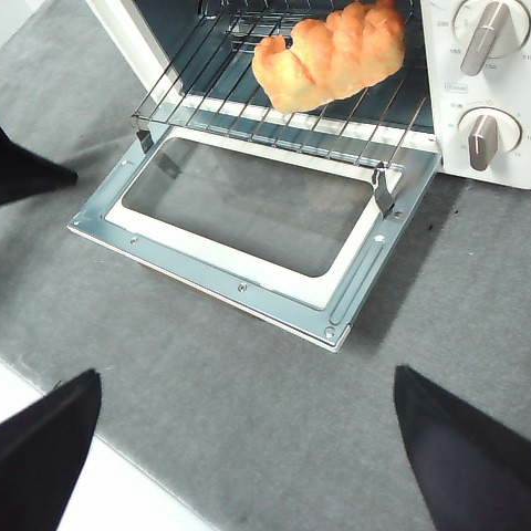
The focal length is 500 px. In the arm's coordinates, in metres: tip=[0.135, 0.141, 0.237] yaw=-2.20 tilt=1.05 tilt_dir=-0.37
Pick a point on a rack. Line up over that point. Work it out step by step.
Rack: pixel (207, 91)
Spot straight below the gripper: (403, 522)
Error right in the image ≈ -0.113 m
Error up in the image ≈ 0.379 m
Image right, in the arm's axes = (cos(yaw), sin(yaw)) = (cos(-2.20), sin(-2.20)) = (-0.589, -0.808)
Image up, in the arm's axes = (-sin(yaw), cos(yaw)) = (0.808, -0.589)
Move = error right × image right + error up × image up = -0.113 × (-0.589, -0.808) + 0.379 × (0.808, -0.589) = (0.373, -0.132) m
Target = tip + move = (0.135, 0.141) + (0.373, -0.132) = (0.508, 0.009) m
Distance to move = √(0.373² + (-0.132)²) = 0.396 m
Lined up before the move (within 0.02 m)? 0.396 ≥ 0.02, so no
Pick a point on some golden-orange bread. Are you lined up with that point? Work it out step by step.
Golden-orange bread: pixel (340, 55)
Spot straight below the gripper: (403, 522)
Error right in the image ≈ 0.025 m (as if seen from straight overhead; perspective puts the point's pixel left of the landing spot)
Error up in the image ≈ 0.261 m
Image right, in the arm's axes = (cos(yaw), sin(yaw)) = (cos(-2.20), sin(-2.20)) = (-0.589, -0.808)
Image up, in the arm's axes = (-sin(yaw), cos(yaw)) = (0.808, -0.589)
Move = error right × image right + error up × image up = 0.025 × (-0.589, -0.808) + 0.261 × (0.808, -0.589) = (0.196, -0.174) m
Target = tip + move = (0.135, 0.141) + (0.196, -0.174) = (0.331, -0.033) m
Distance to move = √(0.196² + (-0.174)²) = 0.262 m
Lined up (within 0.02 m)? 0.262 ≥ 0.02, so no
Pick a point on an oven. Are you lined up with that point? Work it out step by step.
Oven: pixel (278, 212)
Spot straight below the gripper: (403, 522)
Error right in the image ≈ -0.062 m
Error up in the image ≈ 0.245 m
Image right, in the arm's axes = (cos(yaw), sin(yaw)) = (cos(-2.20), sin(-2.20)) = (-0.589, -0.808)
Image up, in the arm's axes = (-sin(yaw), cos(yaw)) = (0.808, -0.589)
Move = error right × image right + error up × image up = -0.062 × (-0.589, -0.808) + 0.245 × (0.808, -0.589) = (0.234, -0.094) m
Target = tip + move = (0.135, 0.141) + (0.234, -0.094) = (0.369, 0.047) m
Distance to move = √(0.234² + (-0.094)²) = 0.252 m
Lined up (within 0.02 m)? 0.252 ≥ 0.02, so no
